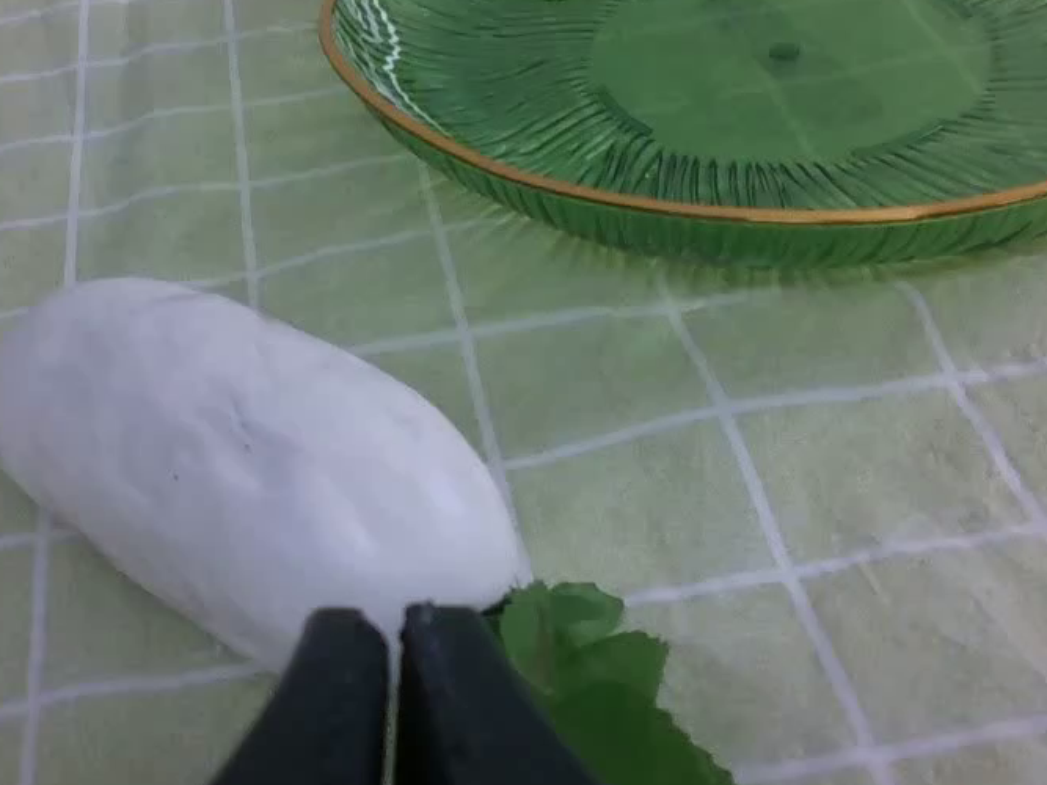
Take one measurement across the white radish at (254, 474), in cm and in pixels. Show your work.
Real size ≈ 5.5 cm
Edges: (166, 604), (340, 350)
Size in the image = √((340 - 166)² + (604 - 350)²) = 308 px
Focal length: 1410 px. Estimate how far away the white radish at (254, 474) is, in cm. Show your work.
Distance from the camera = focal length × real size / size in the image = 1410 × 5.5 / 308 = 25.2 cm
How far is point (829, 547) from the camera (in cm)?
26.7
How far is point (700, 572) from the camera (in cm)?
26.7
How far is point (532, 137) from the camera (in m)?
0.371
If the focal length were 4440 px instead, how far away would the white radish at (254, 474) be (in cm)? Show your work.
Distance from the camera = focal length × real size / size in the image = 4440 × 5.5 / 308 = 79.3 cm
